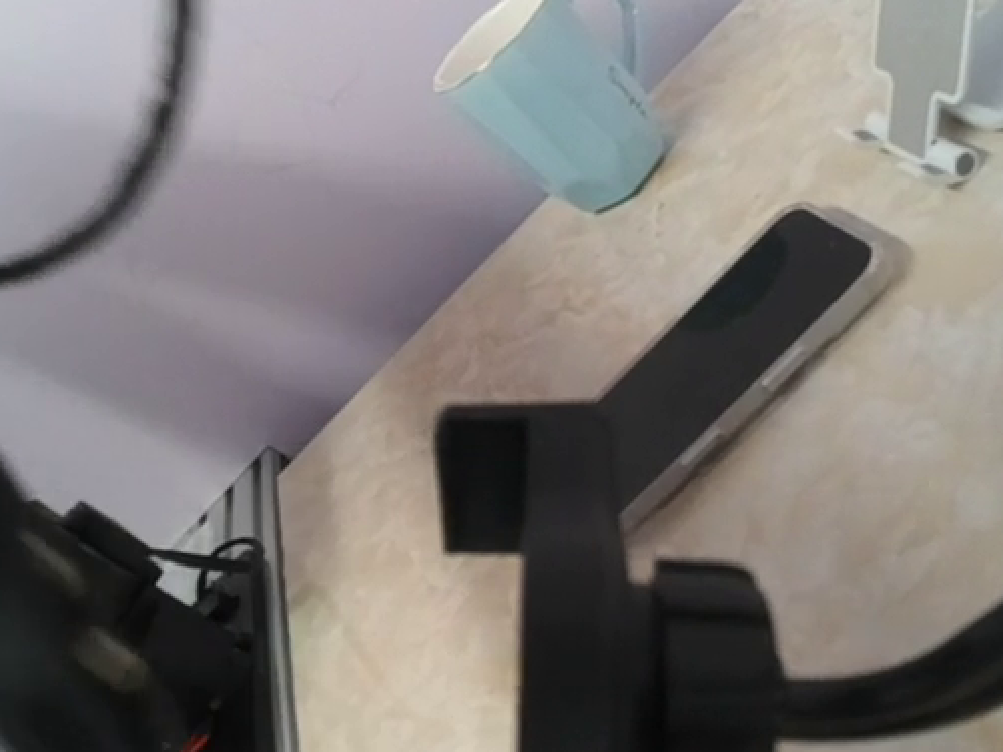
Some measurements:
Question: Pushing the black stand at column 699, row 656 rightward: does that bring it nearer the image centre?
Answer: No.

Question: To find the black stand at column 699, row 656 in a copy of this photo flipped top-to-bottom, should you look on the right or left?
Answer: Right.

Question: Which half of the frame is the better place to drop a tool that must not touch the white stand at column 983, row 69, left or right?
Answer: Left.

